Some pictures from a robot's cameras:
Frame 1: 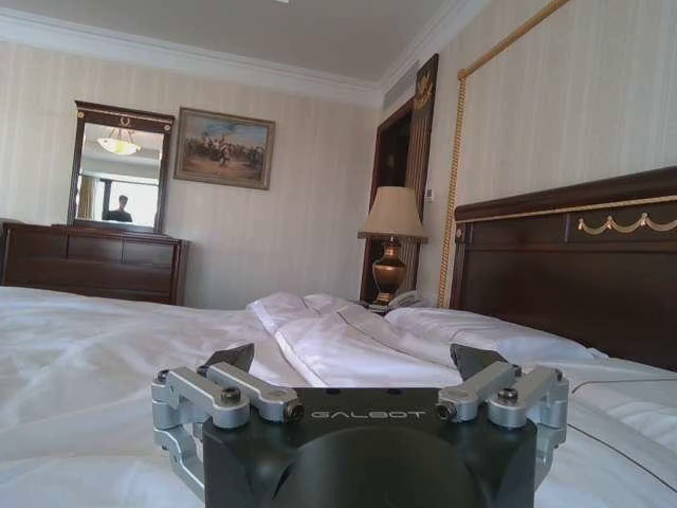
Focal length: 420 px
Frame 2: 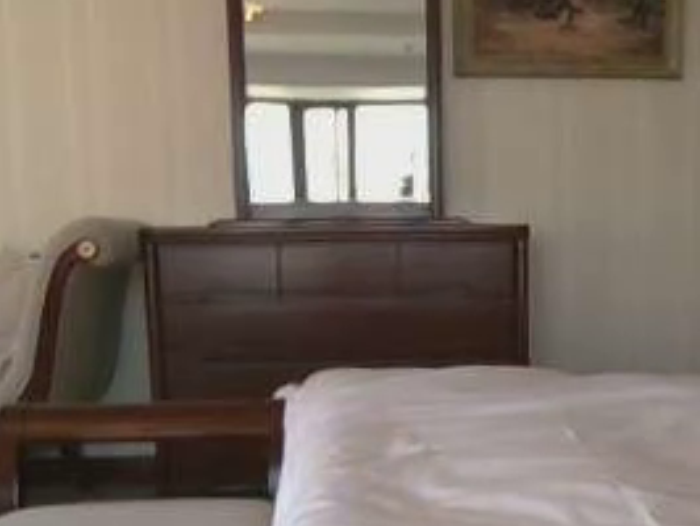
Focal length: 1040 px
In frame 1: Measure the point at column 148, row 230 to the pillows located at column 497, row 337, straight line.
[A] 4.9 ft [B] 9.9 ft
[B]
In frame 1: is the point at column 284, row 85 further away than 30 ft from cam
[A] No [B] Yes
[A]
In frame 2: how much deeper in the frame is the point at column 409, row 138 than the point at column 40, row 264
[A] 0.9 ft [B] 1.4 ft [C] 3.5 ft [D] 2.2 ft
[D]
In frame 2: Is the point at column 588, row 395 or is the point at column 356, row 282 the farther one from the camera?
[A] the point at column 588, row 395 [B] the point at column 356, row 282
[B]
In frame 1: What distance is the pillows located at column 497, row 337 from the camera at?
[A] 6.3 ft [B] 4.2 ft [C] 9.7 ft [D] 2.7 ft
[B]
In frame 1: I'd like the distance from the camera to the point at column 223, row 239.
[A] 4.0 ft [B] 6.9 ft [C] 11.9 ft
[C]
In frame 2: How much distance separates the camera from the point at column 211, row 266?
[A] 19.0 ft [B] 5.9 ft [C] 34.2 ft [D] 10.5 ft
[D]
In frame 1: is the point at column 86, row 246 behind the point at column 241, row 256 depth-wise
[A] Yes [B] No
[B]
